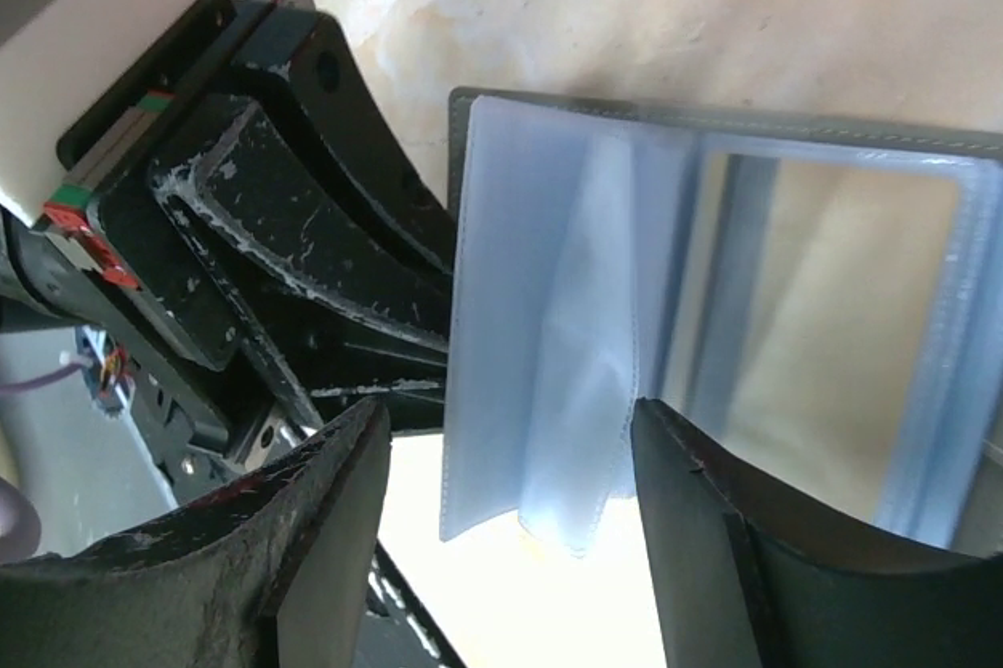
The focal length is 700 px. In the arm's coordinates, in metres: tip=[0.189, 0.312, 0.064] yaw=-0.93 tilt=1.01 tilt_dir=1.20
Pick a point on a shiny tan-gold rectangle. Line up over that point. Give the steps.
Shiny tan-gold rectangle: pixel (832, 311)
Going straight down, the gripper lands at: (515, 410)
Gap right in the image ≈ 0.051 m
Gap up in the image ≈ 0.021 m
Image right, in the arm's axes = (cos(yaw), sin(yaw)) = (cos(-0.93), sin(-0.93)) = (0.598, -0.802)
Image up, in the arm's axes = (-sin(yaw), cos(yaw)) = (0.802, 0.598)
Move = gap right · image right + gap up · image up = 0.051 · (0.598, -0.802) + 0.021 · (0.802, 0.598) = (0.047, -0.028) m
Goal = tip + move = (0.189, 0.312) + (0.047, -0.028) = (0.236, 0.284) m
Length of the move = √(0.047² + (-0.028)²) = 0.055 m
Lined up already (within 0.02 m)? 0.055 ≥ 0.02, so no
